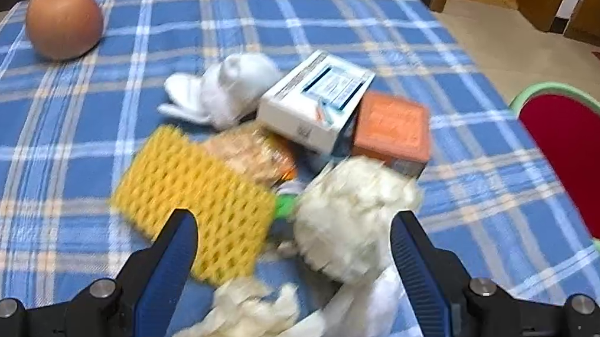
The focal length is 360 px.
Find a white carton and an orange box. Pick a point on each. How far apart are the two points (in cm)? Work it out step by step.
White carton: pixel (318, 98), depth ~ 21.8 cm
Orange box: pixel (391, 130), depth ~ 20.5 cm
Offset in the image plane ~ 4.6 cm
Depth offset = 21.8 - 20.5 = 1.3 cm
Distance = sqrt(offset in the image plane**2 + depth offset**2) = sqrt(4.6**2 + 1.3**2) = 4.8 cm
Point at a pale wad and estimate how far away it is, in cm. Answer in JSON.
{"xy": [356, 210], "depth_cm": 13.8}
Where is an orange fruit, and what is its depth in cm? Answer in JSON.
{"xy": [64, 24], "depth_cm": 25.5}
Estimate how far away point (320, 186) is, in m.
0.150
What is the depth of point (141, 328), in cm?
6.5
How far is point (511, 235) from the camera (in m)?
0.210
